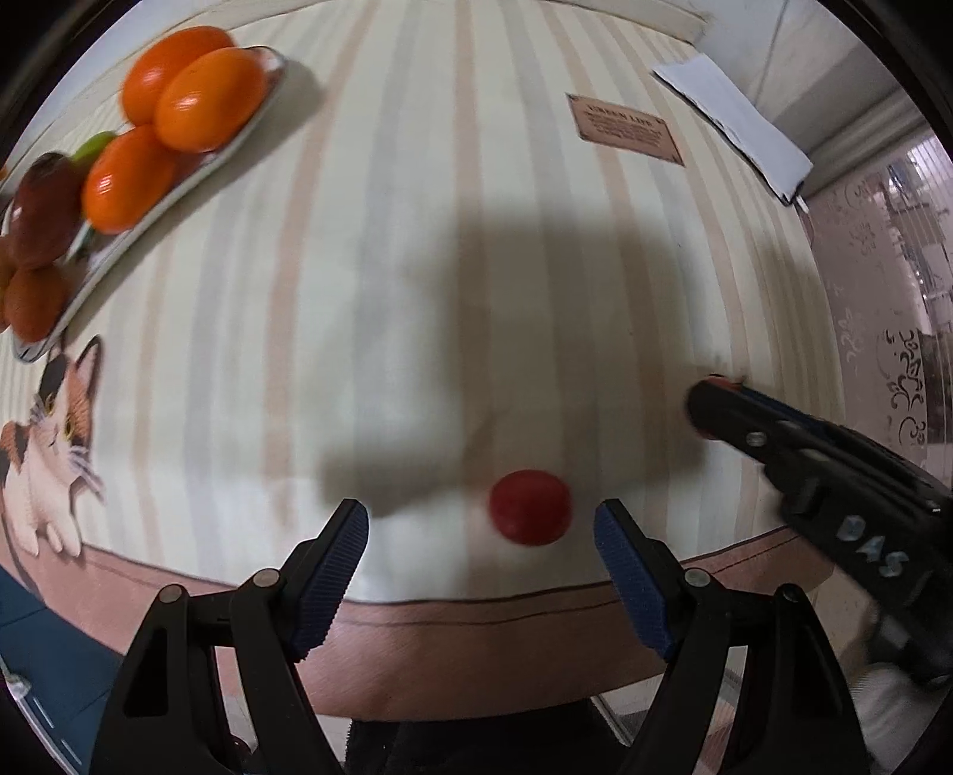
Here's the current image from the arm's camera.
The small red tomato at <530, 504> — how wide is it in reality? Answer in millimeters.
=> 34 mm, roughly.
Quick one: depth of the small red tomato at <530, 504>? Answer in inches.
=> Looks like 5.5 in.
